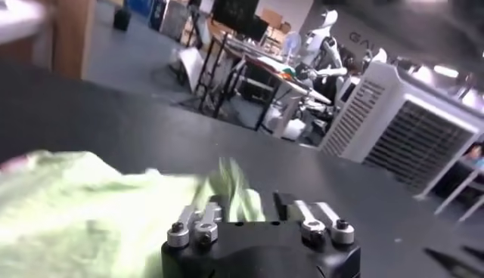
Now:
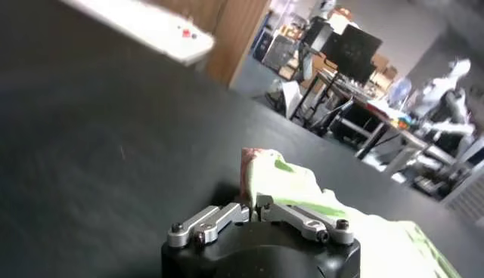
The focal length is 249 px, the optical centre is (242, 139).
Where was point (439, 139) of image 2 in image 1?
[326, 83]
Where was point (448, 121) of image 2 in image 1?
[329, 66]
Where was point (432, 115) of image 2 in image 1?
[316, 64]
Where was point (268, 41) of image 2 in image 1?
[162, 8]
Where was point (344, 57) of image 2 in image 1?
[228, 15]
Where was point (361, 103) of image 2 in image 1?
[253, 61]
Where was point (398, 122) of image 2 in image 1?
[283, 74]
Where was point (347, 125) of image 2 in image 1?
[253, 84]
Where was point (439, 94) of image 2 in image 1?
[318, 44]
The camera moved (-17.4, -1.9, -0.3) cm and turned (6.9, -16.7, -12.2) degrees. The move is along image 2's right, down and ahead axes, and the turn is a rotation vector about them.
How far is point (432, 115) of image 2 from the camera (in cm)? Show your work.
In image 1: (316, 64)
Lens distortion: small
Without the rotation = (316, 64) rotated by (-6.9, 16.7, 12.2) degrees = (415, 114)
Shift in x = 415 − 432 = -17 px
Pixels from centre = 415 − 242 = 173 px
Depth = (focal length × move right − pixels from centre × move ahead) ÷ shift = (249 × (-17.4) − 173 × (-0.3)) ÷ (-17) = (-4332.6 − (-51.9)) ÷ (-17) = -4280.7 ÷ (-17) = 251.8 cm
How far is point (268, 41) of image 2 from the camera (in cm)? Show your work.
In image 1: (162, 8)
Lens distortion: small
Without the rotation = (162, 8) rotated by (-6.9, 16.7, 12.2) degrees = (262, 42)
Shift in x = 262 − 268 = -6 px, too small to triangulate
Depth by eye ≈ 645.8 cm
